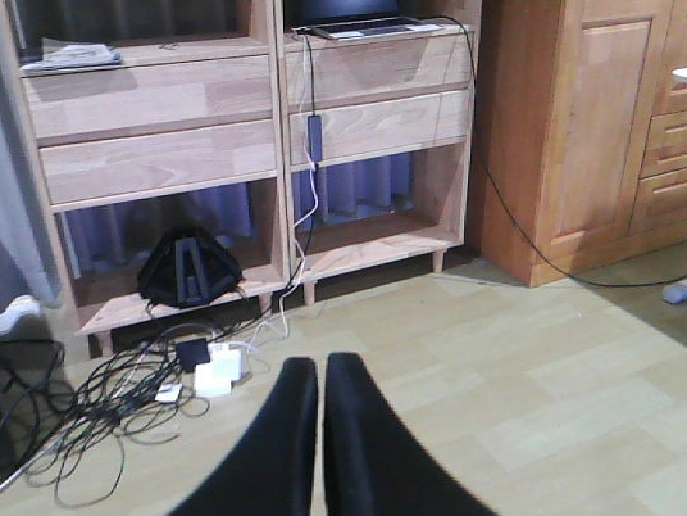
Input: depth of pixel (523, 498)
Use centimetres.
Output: 128.2 cm.
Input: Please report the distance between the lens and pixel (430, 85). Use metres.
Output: 1.733 m.
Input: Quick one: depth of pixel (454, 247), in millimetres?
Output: 2229 mm.
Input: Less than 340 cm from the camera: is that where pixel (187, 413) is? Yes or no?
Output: Yes.
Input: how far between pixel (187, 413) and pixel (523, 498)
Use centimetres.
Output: 76.2 cm.
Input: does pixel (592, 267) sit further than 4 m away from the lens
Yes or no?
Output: No.
